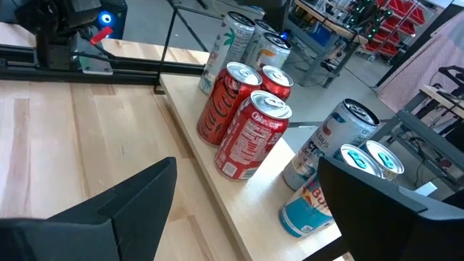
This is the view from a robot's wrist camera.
The gripper's remaining advance to be level with the white can @ <271, 51> is 325 mm.
Depth-wise, along the approach, the blue can @ <305, 214> lies in front of the fingers by 138 mm.
Relative to the end effector, the white can @ <271, 51> falls on the right.
Aligning the TCP with the blue can @ <305, 214> requires a shift to the right.
